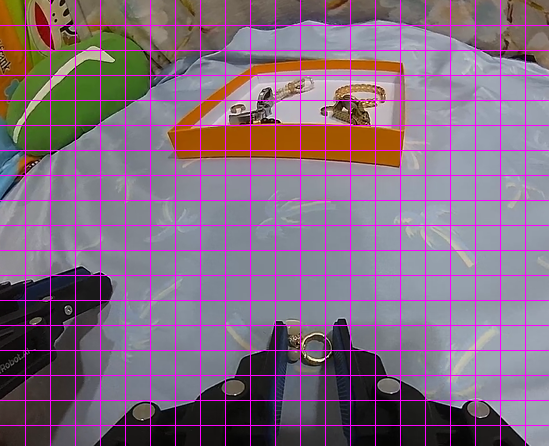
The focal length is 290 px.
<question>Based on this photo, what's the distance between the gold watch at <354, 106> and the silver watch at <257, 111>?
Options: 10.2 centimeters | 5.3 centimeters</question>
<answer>10.2 centimeters</answer>
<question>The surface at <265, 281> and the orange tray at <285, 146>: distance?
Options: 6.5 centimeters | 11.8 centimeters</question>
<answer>11.8 centimeters</answer>
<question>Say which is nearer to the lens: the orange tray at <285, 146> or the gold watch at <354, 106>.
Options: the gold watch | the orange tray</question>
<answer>the orange tray</answer>
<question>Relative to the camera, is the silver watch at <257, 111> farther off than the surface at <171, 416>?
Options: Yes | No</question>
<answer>Yes</answer>
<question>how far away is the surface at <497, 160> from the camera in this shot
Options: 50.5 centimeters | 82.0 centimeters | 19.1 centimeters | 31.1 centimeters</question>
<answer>19.1 centimeters</answer>
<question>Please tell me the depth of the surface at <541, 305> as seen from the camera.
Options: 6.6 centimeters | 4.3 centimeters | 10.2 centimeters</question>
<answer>10.2 centimeters</answer>
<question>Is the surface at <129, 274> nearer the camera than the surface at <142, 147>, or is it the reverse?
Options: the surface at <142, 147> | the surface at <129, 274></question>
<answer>the surface at <129, 274></answer>
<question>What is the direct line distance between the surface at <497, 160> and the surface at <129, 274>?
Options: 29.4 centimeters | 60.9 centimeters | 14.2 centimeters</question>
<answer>29.4 centimeters</answer>
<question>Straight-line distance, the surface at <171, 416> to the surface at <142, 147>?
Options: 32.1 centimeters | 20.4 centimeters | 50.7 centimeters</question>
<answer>32.1 centimeters</answer>
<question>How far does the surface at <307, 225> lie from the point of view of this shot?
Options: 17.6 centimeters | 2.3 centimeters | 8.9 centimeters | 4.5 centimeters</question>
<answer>17.6 centimeters</answer>
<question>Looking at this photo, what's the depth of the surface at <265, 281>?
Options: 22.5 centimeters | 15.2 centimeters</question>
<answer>15.2 centimeters</answer>
